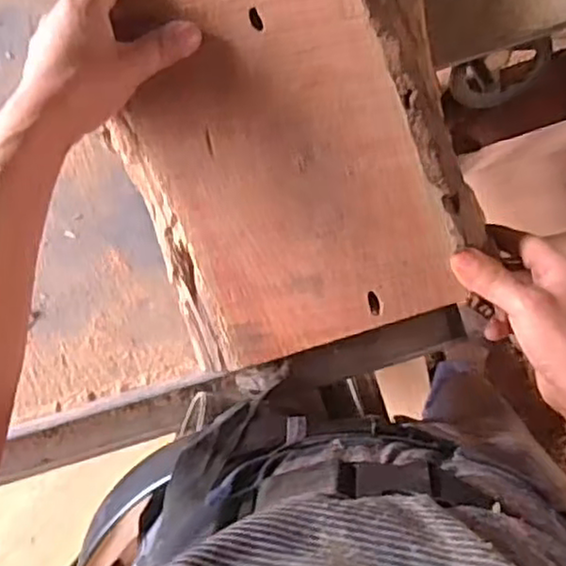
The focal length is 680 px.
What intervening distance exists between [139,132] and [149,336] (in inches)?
6.86

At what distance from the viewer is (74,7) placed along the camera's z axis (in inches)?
17.50

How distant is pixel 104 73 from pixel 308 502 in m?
0.304

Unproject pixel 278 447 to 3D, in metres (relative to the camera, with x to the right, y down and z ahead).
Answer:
(-0.003, 0.098, 0.419)

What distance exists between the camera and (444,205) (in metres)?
0.495

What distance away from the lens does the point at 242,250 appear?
0.509 m

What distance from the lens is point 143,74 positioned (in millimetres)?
468

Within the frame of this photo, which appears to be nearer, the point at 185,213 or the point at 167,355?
the point at 185,213

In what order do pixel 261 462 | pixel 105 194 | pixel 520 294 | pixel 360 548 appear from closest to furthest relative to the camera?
pixel 360 548 < pixel 261 462 < pixel 520 294 < pixel 105 194

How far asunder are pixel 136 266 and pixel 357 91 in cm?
23.1

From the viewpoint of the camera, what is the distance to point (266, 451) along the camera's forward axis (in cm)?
42.3

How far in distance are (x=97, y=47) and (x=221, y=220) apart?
0.488 feet

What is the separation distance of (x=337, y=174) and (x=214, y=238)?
0.103m

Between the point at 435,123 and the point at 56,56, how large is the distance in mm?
267

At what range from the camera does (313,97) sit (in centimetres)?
48.9

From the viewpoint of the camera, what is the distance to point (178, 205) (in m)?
0.507

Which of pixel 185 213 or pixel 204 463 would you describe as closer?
pixel 204 463

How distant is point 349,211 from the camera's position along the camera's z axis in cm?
49.9

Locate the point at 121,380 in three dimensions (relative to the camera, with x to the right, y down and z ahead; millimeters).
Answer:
(-135, 80, 582)

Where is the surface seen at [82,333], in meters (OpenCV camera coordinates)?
(-0.169, 0.042, 0.580)

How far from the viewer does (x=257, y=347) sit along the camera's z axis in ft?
1.696

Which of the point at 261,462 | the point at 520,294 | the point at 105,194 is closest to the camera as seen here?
the point at 261,462

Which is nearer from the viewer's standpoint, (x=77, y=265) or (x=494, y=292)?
(x=494, y=292)
